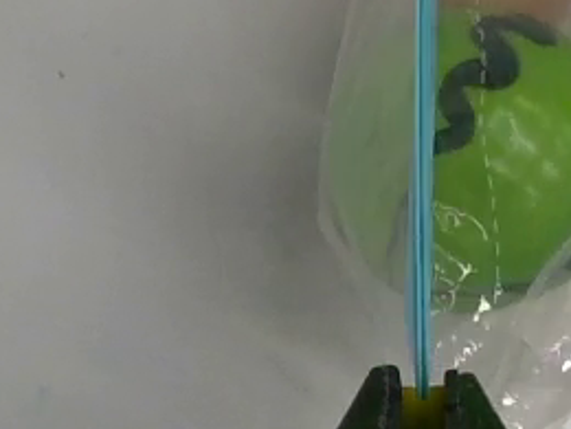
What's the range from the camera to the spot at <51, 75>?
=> About 34 centimeters from the camera.
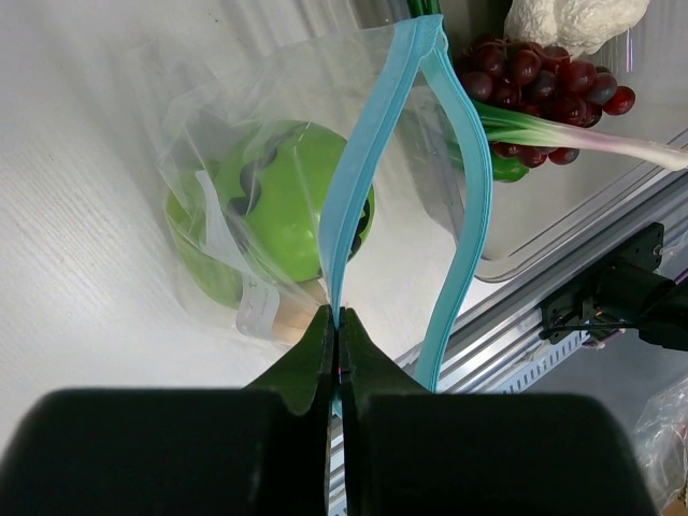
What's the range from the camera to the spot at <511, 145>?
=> About 29 centimeters from the camera.
